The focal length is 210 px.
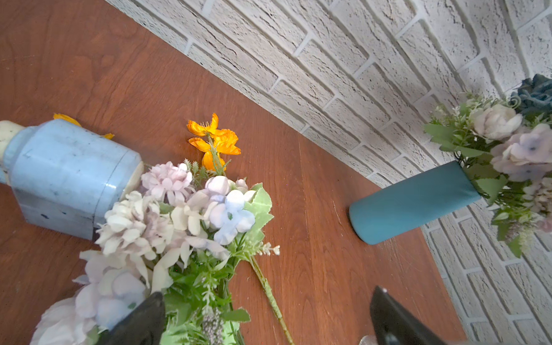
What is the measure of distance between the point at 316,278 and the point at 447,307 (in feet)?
1.758

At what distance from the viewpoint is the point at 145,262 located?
0.439 ft

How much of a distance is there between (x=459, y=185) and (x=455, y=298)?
536 millimetres

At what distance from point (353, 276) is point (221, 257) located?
32.5 cm

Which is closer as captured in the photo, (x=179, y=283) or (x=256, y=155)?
(x=179, y=283)

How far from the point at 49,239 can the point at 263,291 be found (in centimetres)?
22.1

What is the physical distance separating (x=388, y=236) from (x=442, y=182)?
14.5cm

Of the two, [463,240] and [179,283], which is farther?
[463,240]

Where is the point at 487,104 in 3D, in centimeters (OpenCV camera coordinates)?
(30.7, -9.3, 32.0)

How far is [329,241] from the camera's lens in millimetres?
403

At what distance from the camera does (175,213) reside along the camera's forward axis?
0.508 feet

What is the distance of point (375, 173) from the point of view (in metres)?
0.719

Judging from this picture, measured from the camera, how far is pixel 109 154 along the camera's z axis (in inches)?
5.76

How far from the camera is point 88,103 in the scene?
24.4cm

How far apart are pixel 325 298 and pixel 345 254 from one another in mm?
113

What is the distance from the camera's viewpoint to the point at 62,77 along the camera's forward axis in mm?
241

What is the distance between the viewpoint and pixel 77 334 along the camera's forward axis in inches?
4.87

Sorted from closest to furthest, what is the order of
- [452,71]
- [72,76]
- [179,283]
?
[179,283] → [72,76] → [452,71]

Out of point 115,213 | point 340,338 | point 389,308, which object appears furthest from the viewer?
point 340,338

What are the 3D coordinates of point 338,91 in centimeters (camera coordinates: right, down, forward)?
(14.4, -17.5, 50.3)

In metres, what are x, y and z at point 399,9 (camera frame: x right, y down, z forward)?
(0.217, -0.270, 0.390)

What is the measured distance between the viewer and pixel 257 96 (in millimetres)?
499

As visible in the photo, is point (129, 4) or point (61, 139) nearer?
point (61, 139)
